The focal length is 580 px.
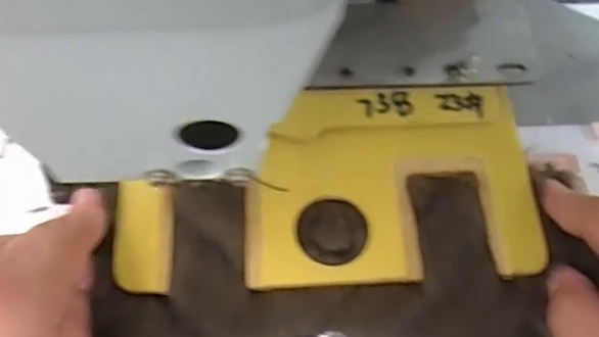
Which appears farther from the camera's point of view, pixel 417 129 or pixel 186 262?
pixel 417 129

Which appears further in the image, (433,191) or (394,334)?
(433,191)

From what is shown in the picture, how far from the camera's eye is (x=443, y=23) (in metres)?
0.294

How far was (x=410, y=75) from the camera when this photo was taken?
0.281 metres

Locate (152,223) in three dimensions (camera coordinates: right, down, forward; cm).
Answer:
(-6.3, 2.4, 25.2)

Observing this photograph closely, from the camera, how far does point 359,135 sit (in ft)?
0.887

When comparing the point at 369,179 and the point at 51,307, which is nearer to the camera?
the point at 51,307

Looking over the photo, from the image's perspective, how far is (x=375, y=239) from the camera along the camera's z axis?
9.88 inches

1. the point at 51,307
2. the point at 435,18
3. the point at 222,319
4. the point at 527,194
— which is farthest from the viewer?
the point at 435,18

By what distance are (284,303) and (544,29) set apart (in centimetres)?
19.6

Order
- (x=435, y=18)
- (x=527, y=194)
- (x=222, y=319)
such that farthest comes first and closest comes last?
(x=435, y=18)
(x=527, y=194)
(x=222, y=319)

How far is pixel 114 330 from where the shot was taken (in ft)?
0.750

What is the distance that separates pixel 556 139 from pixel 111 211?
0.212 meters

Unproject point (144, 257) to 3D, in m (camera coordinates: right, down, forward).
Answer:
(-0.065, 0.037, 0.244)

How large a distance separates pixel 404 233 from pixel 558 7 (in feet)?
0.530

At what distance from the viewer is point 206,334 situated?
0.760 feet

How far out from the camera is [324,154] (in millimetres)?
266

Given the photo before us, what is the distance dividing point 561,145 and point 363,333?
137 mm

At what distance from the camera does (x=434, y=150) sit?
0.270m

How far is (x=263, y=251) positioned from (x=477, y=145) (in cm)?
11.1

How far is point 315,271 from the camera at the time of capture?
0.245 m

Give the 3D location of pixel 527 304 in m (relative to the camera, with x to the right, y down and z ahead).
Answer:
(0.095, 0.057, 0.242)

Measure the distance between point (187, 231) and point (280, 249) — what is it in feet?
0.134
